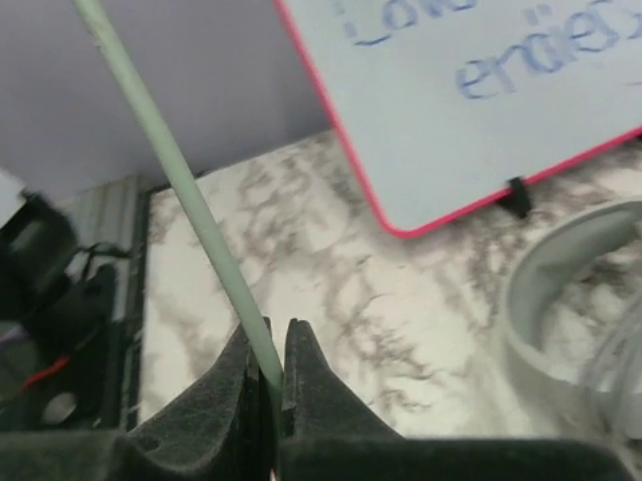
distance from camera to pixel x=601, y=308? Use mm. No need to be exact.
approx. 425 mm
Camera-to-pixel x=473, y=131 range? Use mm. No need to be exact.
approx. 518 mm
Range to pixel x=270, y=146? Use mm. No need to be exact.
approx. 789 mm
